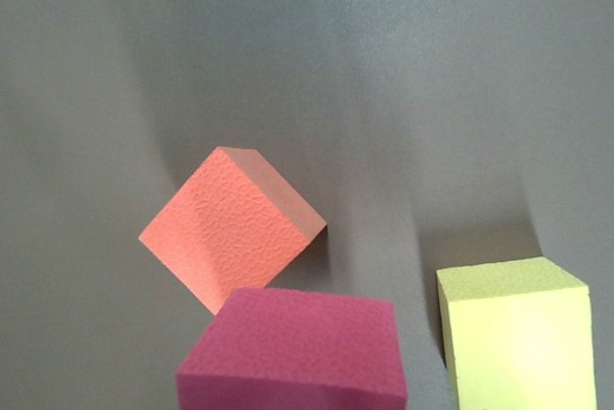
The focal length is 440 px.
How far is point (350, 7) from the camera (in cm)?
23.1
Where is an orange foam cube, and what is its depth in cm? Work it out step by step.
Location: (236, 223)
Opposite edges: (186, 182), (276, 274)
Apparent size = √((276 - 186)² + (274 - 182)²) = 129 px
Actual size ≈ 5.9 cm
Distance from the camera = focal length × actual size / apparent size = 440 × 5.9 / 129 = 20.1 cm
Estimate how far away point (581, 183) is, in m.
0.232
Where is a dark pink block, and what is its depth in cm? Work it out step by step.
Location: (291, 386)
Opposite edges: (180, 400), (405, 400)
Apparent size = 405 - 180 = 225 px
Actual size ≈ 5.8 cm
Distance from the camera = focal length × actual size / apparent size = 440 × 5.8 / 225 = 11.3 cm
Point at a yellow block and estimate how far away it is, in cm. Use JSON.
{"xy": [517, 316], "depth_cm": 19.2}
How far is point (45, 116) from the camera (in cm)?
26.6
